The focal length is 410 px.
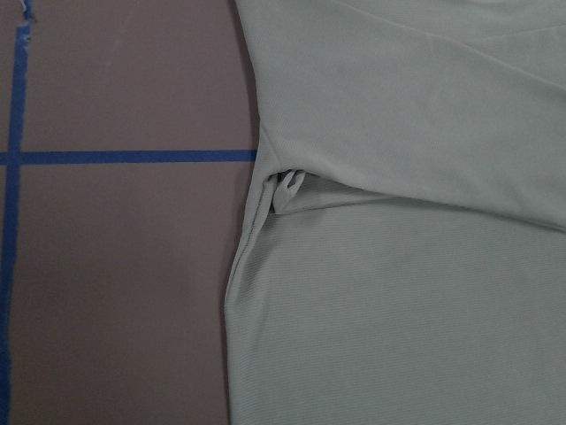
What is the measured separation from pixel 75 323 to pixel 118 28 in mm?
237

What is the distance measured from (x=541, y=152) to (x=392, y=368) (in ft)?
0.80

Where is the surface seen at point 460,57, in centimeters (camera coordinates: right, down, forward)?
(16.9, -15.1, 39.2)

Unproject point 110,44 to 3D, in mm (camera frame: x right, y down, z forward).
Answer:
(-142, -140, 337)

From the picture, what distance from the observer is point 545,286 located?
349 mm

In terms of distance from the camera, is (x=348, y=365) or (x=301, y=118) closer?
(x=348, y=365)

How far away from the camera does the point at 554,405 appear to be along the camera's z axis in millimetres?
325

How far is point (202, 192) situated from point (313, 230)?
0.09 m

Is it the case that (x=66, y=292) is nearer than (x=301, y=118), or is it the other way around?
(x=66, y=292)

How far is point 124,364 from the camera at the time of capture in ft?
0.93

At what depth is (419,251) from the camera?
337 millimetres

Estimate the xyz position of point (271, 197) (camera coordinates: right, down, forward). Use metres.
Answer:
(-0.010, -0.014, 0.328)

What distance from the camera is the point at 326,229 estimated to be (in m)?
0.33

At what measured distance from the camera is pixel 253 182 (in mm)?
328

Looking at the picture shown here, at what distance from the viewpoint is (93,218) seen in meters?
0.30

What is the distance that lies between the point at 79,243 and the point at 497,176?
0.35 meters

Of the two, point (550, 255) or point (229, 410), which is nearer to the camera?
point (229, 410)

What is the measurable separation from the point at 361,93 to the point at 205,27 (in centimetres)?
14.7

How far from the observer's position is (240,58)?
35.4cm

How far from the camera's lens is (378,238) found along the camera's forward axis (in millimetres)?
334

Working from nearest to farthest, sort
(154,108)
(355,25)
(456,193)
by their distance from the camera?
1. (154,108)
2. (456,193)
3. (355,25)

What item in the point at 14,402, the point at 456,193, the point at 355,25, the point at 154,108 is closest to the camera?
the point at 14,402

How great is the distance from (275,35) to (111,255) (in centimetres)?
23.1
